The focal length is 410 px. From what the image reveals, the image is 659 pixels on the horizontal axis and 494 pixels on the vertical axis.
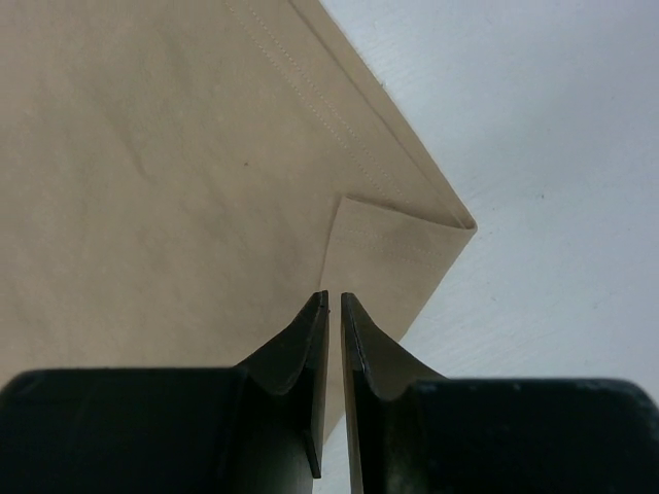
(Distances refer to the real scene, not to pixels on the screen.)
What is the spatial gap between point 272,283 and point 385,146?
0.286 feet

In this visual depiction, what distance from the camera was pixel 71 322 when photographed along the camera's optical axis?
20.2cm

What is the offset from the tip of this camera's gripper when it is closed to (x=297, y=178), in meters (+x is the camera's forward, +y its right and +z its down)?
(0.044, -0.018, -0.054)

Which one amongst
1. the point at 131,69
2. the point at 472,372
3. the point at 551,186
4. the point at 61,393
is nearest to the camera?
the point at 61,393

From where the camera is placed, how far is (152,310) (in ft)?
0.67

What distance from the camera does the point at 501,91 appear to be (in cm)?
19.0

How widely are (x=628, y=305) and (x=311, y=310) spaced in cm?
19.6

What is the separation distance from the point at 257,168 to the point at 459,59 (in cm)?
10.6

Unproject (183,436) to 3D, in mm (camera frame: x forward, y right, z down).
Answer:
(31, -12, 14)

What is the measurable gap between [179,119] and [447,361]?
0.18m

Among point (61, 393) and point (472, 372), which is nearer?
point (61, 393)

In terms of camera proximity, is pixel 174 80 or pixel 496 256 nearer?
pixel 174 80

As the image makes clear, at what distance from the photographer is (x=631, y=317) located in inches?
8.78

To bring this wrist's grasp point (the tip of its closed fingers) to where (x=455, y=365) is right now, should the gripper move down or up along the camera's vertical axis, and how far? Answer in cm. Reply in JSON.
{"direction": "down", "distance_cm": 4.4}

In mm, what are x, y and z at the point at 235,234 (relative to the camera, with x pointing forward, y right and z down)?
(198, -50, -9)

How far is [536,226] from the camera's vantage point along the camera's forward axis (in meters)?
0.21

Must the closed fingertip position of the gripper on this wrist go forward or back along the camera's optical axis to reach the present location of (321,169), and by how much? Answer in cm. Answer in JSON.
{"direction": "forward", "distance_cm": 4.4}

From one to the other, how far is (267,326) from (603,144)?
19.3 centimetres

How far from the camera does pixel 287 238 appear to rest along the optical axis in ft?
0.66

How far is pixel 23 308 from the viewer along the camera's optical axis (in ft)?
0.65

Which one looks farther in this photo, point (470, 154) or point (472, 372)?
point (472, 372)

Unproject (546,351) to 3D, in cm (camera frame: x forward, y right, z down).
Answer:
(22.4, 11.6, 5.5)

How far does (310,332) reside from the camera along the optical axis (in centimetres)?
10.1

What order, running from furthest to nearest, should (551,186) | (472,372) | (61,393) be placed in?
(472,372)
(551,186)
(61,393)

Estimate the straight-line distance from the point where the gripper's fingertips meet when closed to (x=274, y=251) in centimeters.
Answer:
6.2

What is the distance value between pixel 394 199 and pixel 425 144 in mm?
30

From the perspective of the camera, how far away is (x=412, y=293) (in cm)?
21.1
